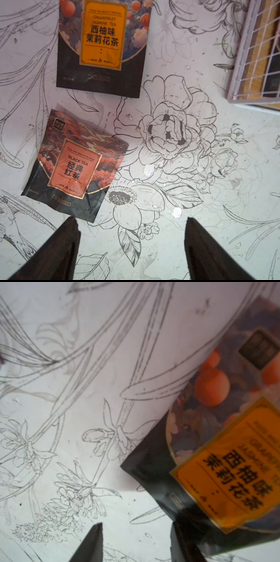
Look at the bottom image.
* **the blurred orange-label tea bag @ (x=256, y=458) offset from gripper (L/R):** 1.7 in to the right
